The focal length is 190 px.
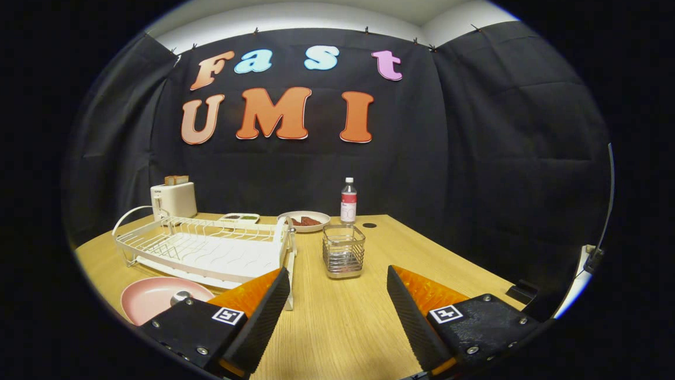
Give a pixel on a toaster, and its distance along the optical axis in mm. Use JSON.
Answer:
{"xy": [173, 199], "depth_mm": 476}

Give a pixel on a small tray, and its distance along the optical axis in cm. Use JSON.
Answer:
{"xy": [238, 218], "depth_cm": 65.1}

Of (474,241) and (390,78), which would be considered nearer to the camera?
(474,241)

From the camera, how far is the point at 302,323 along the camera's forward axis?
198mm

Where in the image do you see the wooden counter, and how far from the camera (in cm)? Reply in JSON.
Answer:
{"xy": [337, 324], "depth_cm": 19.9}

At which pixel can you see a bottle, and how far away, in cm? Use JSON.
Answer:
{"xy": [348, 201], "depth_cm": 68.1}

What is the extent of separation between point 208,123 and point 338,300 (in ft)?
3.260

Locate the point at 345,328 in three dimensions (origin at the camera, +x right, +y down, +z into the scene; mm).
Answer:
(11, 212, 192)

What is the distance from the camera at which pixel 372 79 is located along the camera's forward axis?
83.2 centimetres

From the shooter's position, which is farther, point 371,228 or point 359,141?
point 359,141

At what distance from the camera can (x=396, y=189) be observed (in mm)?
905

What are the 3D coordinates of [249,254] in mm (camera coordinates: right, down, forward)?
(-201, 169, 382)

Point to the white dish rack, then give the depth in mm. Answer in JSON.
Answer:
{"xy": [204, 248], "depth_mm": 372}

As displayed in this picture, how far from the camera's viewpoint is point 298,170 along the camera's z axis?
83.5 centimetres

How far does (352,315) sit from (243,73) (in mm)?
1168

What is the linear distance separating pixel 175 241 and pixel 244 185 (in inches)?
18.96

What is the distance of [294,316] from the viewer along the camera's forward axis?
0.696ft

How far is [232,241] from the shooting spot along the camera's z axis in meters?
0.435

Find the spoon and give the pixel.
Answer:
[180, 296]

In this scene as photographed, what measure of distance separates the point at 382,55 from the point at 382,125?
0.539 m

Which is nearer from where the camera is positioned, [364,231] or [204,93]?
[364,231]

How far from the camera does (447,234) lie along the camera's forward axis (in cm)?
87.8

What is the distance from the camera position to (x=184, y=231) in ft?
1.442
